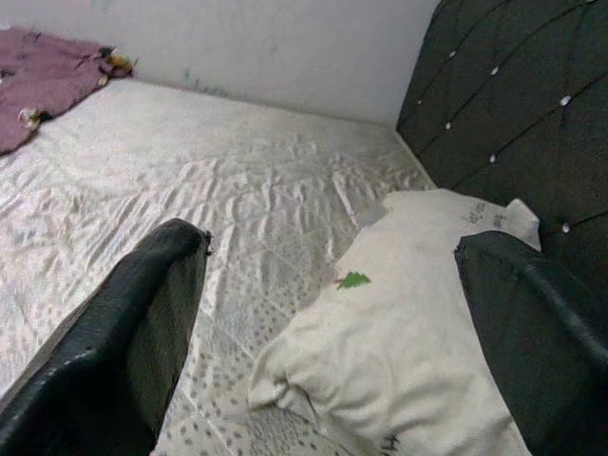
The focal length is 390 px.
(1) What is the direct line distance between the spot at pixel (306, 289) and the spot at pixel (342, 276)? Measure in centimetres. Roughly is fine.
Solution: 15
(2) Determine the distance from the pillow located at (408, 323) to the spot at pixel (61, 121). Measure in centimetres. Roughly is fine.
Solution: 104
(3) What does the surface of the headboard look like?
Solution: It is dark and tufted, with diagonal seam lines and small shiny buttons.
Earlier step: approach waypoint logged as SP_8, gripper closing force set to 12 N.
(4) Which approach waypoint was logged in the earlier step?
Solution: SP_8
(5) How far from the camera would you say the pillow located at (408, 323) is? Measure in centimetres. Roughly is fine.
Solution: 45
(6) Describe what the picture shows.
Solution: A gripper's two dark jaws are open above a bed with a light patterned surface, a whitish pillow, a dark tufted headboard and a purplish cloth in the far corner.
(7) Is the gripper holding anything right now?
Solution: No, the jaws are open and there is nothing gripped between them.
